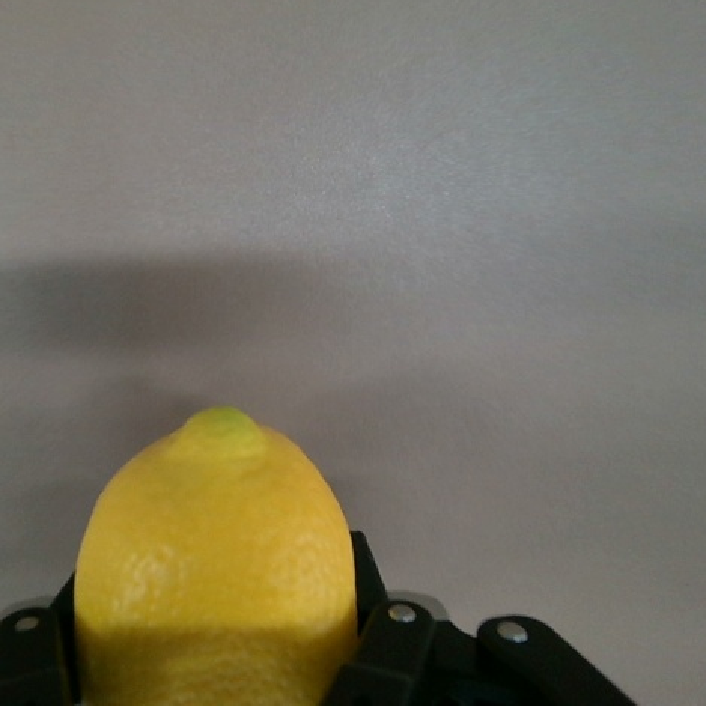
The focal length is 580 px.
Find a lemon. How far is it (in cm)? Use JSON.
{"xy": [216, 571], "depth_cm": 10.1}
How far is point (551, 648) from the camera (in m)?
0.101
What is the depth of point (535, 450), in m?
0.197
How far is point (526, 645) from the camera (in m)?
0.101
